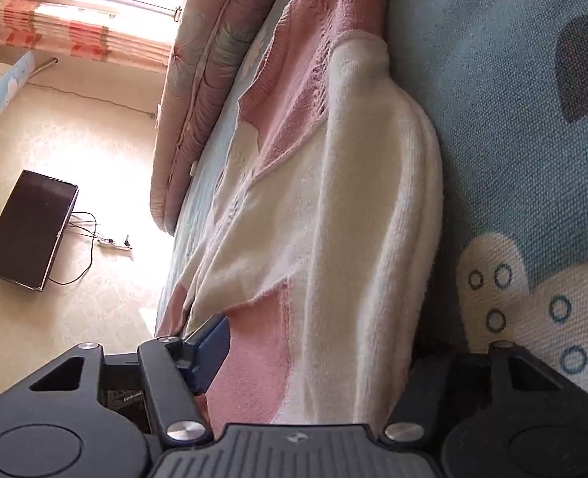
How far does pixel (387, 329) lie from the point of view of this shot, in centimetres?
10.9 centimetres
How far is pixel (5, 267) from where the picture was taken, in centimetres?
158.2 centimetres
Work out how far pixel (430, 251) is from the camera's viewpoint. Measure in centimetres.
11.9 centimetres
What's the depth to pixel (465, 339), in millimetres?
110 millimetres
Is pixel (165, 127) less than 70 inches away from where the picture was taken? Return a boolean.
True
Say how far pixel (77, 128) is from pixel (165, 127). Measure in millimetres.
1660 millimetres
